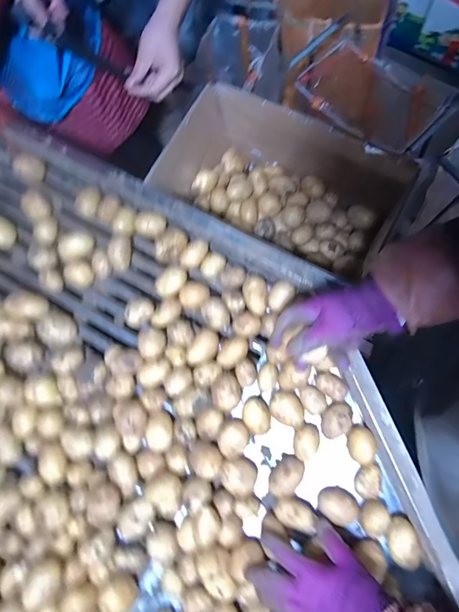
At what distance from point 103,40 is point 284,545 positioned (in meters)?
1.077

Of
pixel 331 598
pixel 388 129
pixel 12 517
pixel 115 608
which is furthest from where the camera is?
pixel 388 129

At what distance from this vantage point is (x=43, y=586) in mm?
450

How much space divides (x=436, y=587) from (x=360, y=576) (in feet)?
0.475

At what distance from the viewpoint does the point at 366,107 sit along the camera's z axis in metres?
0.997

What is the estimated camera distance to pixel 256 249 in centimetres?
55.1

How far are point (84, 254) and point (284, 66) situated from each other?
0.782m

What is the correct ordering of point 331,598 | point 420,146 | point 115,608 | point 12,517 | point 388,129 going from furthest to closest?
point 388,129
point 420,146
point 12,517
point 115,608
point 331,598

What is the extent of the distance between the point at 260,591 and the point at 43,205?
0.677 m

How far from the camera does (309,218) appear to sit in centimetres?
72.5

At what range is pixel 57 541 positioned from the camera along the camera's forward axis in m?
0.504

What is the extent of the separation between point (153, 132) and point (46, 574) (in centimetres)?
137.9

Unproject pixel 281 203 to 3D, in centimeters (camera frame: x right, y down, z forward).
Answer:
(11.2, -21.9, 73.6)

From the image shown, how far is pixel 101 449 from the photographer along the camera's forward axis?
50.1 centimetres

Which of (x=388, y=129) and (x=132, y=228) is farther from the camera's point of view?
(x=388, y=129)

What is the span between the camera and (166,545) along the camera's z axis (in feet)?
1.597

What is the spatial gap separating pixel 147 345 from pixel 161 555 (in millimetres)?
284

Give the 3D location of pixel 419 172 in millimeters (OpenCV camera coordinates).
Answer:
(310, -219, 558)

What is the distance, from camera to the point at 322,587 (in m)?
0.416

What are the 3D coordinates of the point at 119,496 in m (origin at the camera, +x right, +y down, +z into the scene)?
(-0.154, 0.267, 0.502)

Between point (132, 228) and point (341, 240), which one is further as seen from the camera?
point (341, 240)

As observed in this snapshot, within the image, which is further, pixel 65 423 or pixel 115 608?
pixel 65 423

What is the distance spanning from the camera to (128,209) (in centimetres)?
62.1
